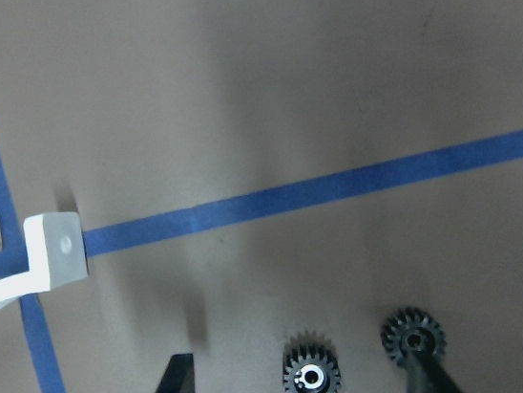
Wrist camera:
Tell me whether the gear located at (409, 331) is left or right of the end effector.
The gear located at (409, 331)? right.
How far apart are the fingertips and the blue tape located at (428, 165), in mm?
I estimate 89 mm.
